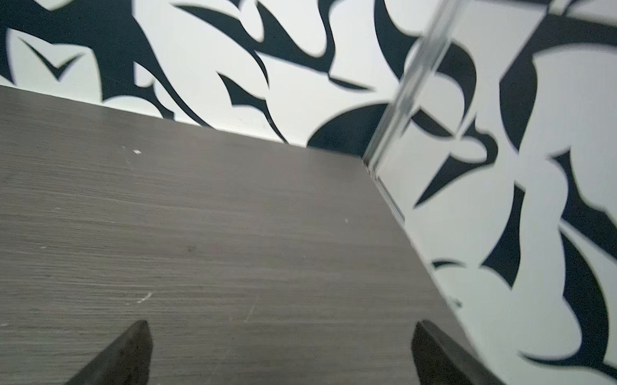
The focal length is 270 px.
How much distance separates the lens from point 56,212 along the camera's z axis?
0.785 ft

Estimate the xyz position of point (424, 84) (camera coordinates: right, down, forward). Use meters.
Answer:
(0.210, -0.187, 0.506)

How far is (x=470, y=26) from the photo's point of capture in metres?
0.43

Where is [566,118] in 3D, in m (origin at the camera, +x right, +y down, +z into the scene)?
(0.275, -0.075, 0.313)

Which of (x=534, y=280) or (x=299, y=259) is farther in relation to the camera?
(x=534, y=280)

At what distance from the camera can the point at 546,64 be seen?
333 millimetres

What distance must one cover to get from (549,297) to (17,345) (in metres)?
0.47

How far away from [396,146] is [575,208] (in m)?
0.30

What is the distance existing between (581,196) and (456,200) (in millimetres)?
141

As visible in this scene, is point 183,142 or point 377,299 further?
point 183,142

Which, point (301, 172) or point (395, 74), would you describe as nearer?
point (301, 172)

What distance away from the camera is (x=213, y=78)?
0.45 m

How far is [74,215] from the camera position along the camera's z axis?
0.798 feet

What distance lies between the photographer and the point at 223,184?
1.142ft

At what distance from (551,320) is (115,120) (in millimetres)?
584

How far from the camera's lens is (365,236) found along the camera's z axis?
0.37 meters

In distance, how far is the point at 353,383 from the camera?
227 mm

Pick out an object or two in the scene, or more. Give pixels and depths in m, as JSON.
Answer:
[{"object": "black-and-white patterned wall", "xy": [209, 11], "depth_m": 0.391}, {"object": "grey wood-grain table", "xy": [167, 227], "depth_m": 0.270}, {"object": "metal corner post", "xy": [412, 78], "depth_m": 0.508}]
